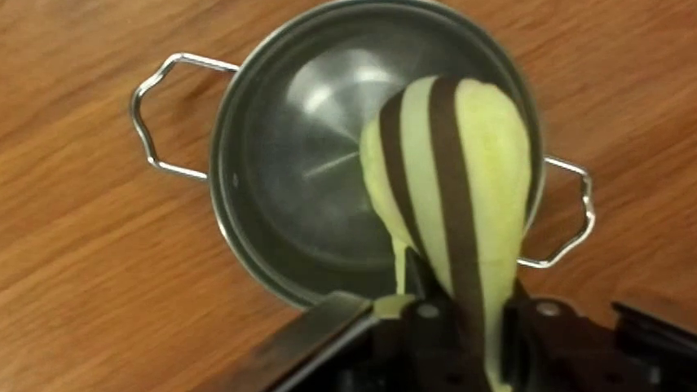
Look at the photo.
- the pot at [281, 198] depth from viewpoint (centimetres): 20.7
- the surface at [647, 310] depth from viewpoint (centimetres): 12.2
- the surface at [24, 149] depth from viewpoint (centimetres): 20.7
